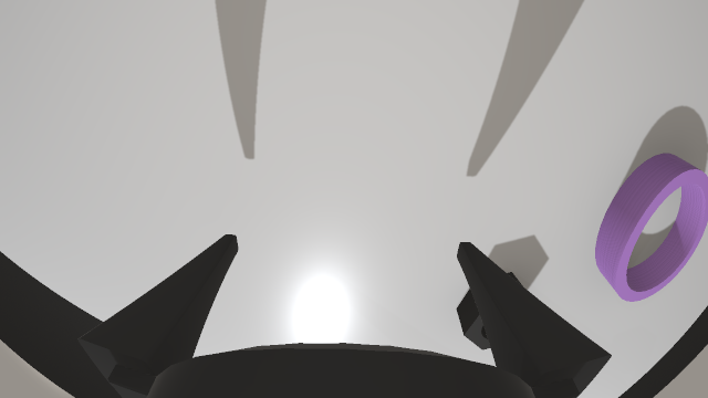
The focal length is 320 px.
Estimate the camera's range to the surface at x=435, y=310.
0.169 m
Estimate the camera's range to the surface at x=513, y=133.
0.121 m
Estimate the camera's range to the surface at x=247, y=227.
0.147 m
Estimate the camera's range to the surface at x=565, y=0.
0.093 m
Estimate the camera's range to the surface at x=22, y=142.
0.126 m
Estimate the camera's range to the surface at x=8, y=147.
0.127 m
